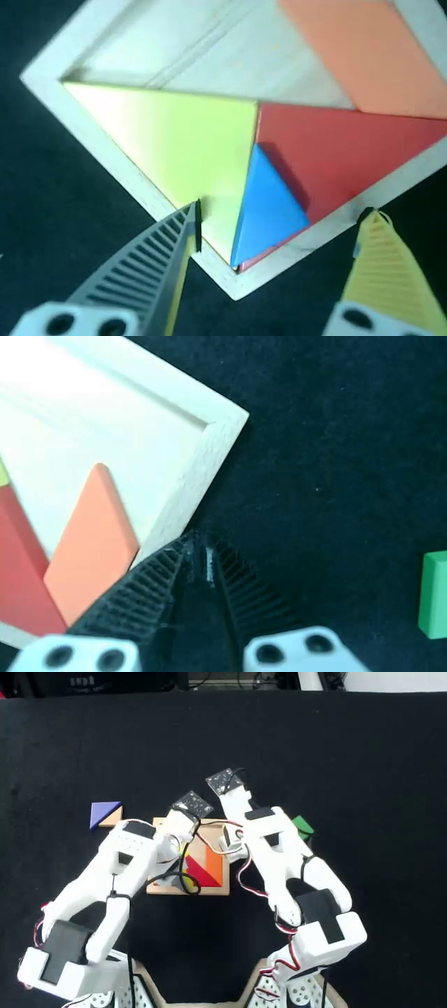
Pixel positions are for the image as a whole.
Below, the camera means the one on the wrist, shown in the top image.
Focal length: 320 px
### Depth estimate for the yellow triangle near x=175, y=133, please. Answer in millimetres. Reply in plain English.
From where the picture was taken, the yellow triangle near x=175, y=133 is about 123 millimetres away.

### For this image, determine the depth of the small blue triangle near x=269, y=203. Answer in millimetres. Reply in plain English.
From the lens, the small blue triangle near x=269, y=203 is about 126 millimetres away.

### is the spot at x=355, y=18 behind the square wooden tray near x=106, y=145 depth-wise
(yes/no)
no

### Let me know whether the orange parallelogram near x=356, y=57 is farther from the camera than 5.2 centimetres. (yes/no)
yes

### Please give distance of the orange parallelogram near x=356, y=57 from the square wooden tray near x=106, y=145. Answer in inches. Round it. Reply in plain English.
The vector from the orange parallelogram near x=356, y=57 to the square wooden tray near x=106, y=145 has a length of 4 inches.

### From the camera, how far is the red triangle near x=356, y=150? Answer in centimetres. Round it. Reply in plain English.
The z-distance from the camera to the red triangle near x=356, y=150 is 12 centimetres.

